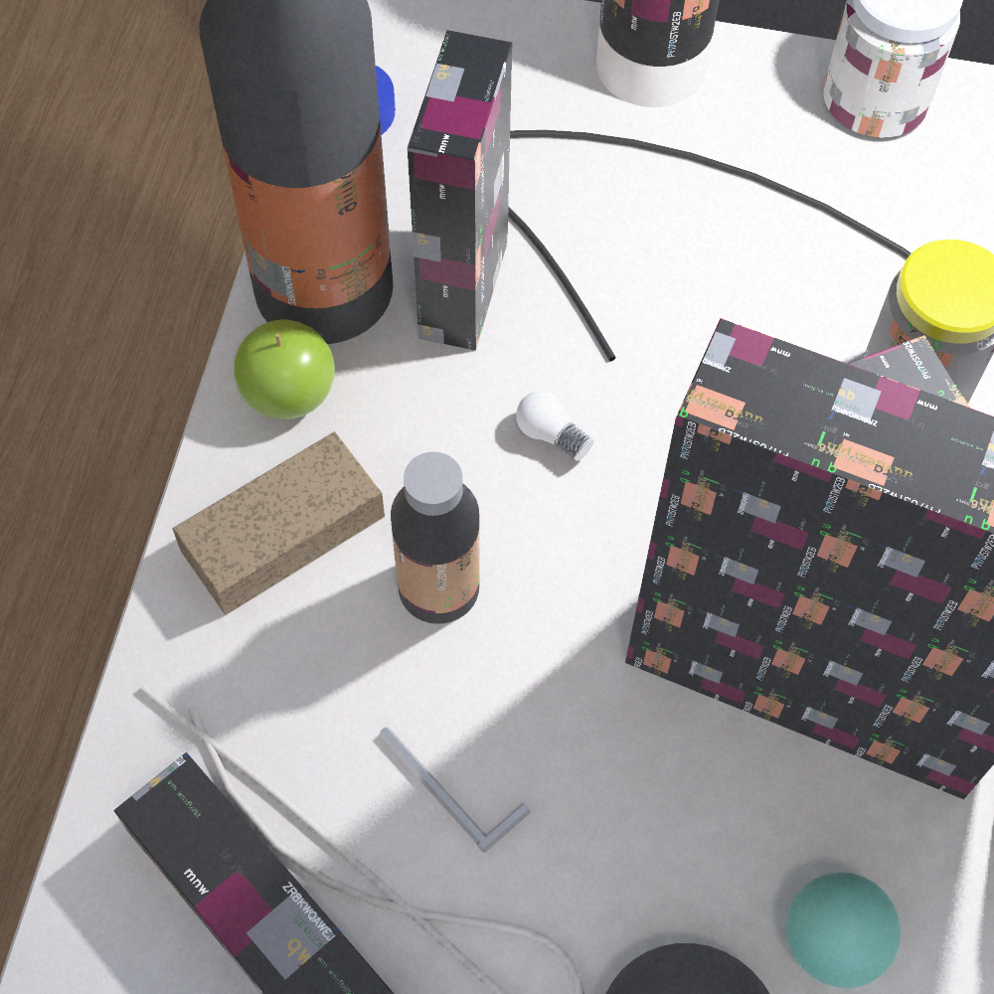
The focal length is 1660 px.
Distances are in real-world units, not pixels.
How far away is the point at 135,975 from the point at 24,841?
0.842 m

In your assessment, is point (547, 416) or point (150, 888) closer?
point (150, 888)

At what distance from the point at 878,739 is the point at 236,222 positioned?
4.297 feet

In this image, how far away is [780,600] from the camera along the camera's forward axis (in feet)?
2.599

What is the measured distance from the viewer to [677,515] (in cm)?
76.3

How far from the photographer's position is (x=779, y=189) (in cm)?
108.6

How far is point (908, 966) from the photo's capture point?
0.859 m

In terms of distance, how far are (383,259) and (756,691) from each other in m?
0.341

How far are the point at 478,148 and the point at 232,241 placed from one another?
1.157 meters

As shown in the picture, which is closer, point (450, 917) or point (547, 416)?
point (450, 917)

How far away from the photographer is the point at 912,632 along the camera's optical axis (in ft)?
2.508

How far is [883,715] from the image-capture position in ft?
2.796

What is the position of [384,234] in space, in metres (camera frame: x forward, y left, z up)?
(0.984, 0.067, 0.156)

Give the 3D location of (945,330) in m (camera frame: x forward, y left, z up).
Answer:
(0.915, -0.247, 0.092)

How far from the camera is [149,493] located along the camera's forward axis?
182.2 centimetres

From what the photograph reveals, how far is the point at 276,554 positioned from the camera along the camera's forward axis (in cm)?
93.0

